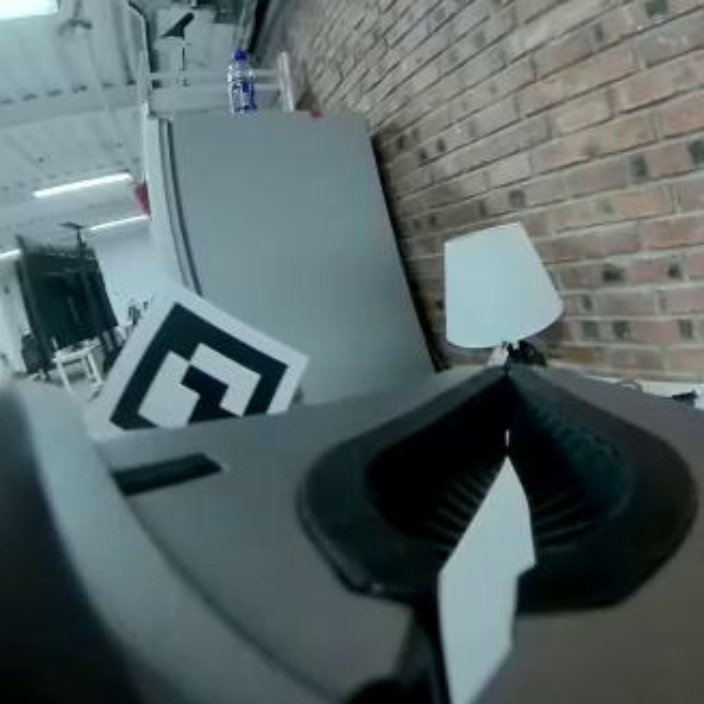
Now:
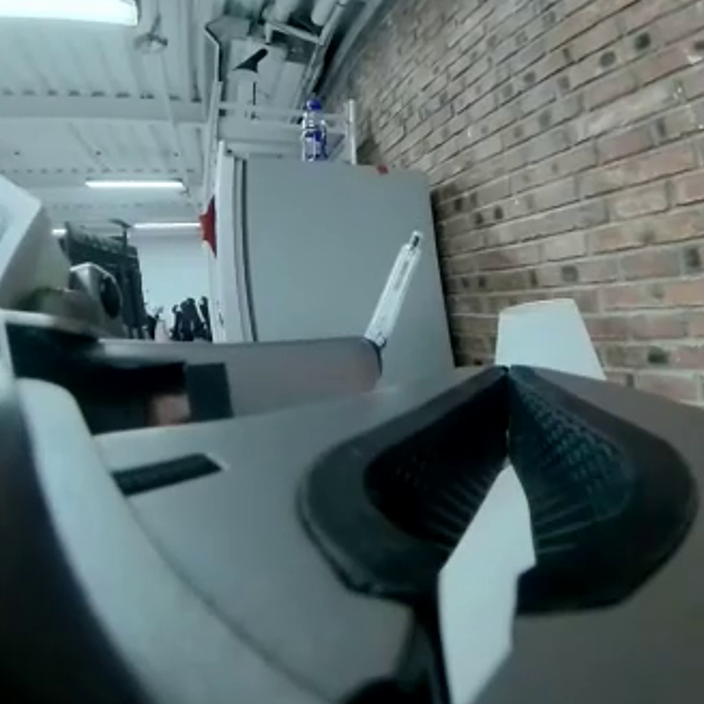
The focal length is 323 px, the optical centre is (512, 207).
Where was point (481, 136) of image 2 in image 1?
[417, 67]
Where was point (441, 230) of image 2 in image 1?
[386, 173]
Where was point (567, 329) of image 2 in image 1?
[514, 251]
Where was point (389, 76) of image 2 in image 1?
[321, 21]
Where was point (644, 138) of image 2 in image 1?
[582, 46]
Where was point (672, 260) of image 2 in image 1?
[619, 171]
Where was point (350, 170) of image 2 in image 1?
[283, 118]
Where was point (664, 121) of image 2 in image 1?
[601, 26]
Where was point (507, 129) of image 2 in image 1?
[442, 56]
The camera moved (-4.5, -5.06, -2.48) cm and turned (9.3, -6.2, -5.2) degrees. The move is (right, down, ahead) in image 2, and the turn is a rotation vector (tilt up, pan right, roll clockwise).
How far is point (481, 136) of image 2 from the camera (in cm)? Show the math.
Match in image 1: (417, 67)
Lens distortion: too large to triangulate
Estimated depth ≈ 87.3 cm
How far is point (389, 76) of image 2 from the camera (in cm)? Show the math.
Match in image 1: (321, 21)
Lens distortion: too large to triangulate
Estimated depth ≈ 128.0 cm
